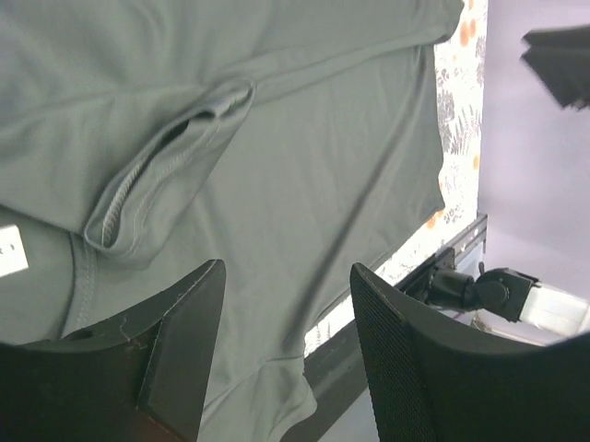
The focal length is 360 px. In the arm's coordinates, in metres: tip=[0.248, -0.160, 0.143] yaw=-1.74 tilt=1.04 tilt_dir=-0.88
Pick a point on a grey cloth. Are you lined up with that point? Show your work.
Grey cloth: pixel (256, 135)
Spot straight below the gripper: (147, 231)
Error right in the picture ~ 0.102 m
Error up in the picture ~ 0.065 m
Picture right, in the arm's axes = (cos(yaw), sin(yaw)) = (cos(-1.74), sin(-1.74)) = (-0.168, -0.986)
Picture up, in the arm's axes = (-sin(yaw), cos(yaw)) = (0.986, -0.168)
Move = error right * picture right + error up * picture up = 0.102 * (-0.168, -0.986) + 0.065 * (0.986, -0.168) = (0.047, -0.111) m
Goal = tip + move = (0.248, -0.160) + (0.047, -0.111) = (0.295, -0.271) m
Distance to move = sqrt(0.047**2 + (-0.111)**2) = 0.121 m
Lined up (within 0.02 m)? 0.121 >= 0.02, so no
